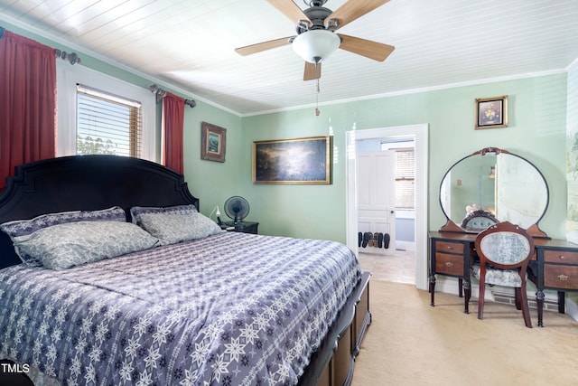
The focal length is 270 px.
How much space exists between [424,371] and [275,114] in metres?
3.72

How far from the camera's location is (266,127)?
4434 mm

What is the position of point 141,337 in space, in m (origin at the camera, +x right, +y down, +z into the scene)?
(-0.57, 0.56, 1.05)

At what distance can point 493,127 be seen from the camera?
3143mm

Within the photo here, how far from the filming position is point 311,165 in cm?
411

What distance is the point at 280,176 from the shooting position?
432 centimetres

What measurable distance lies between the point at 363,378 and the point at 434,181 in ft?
8.23

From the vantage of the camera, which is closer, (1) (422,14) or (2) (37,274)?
(2) (37,274)

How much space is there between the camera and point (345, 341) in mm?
1649

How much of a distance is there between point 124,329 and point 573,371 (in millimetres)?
2860

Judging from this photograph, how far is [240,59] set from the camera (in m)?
2.67

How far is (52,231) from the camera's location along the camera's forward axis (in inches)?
72.2

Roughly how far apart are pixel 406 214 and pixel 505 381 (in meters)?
3.89

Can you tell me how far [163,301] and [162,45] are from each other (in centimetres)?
225

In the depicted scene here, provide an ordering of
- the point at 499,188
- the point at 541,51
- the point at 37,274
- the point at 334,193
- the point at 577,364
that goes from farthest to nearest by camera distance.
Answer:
1. the point at 334,193
2. the point at 499,188
3. the point at 541,51
4. the point at 577,364
5. the point at 37,274

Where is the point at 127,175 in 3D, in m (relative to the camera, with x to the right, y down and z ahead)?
(-1.58, -0.17, 2.65)

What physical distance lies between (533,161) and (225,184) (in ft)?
12.9

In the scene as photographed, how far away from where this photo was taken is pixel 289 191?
4.29 meters

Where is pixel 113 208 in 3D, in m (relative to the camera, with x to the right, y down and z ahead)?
(-1.59, 0.14, 2.44)

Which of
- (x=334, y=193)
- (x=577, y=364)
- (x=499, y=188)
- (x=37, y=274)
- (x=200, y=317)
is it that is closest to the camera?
(x=200, y=317)

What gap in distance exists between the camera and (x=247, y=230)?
12.3ft

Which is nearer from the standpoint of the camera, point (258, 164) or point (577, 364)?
point (577, 364)

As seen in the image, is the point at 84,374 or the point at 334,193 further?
the point at 334,193
